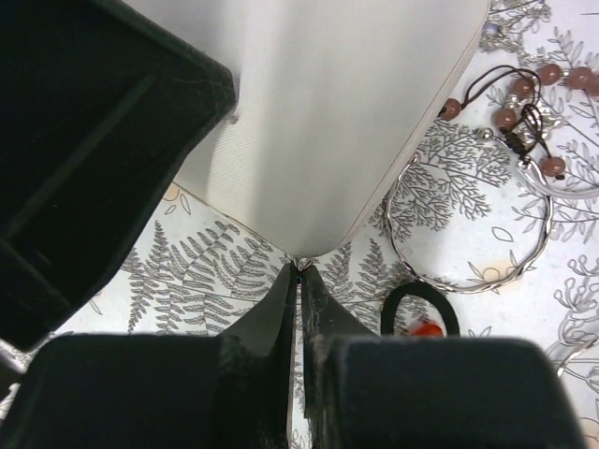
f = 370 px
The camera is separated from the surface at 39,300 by 6.3 centimetres.
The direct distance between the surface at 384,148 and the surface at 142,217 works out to 6.4 centimetres.
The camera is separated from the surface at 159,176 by 9.2 centimetres.
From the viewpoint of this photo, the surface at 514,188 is 14.9 centimetres away.
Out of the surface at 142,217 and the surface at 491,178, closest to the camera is the surface at 142,217.
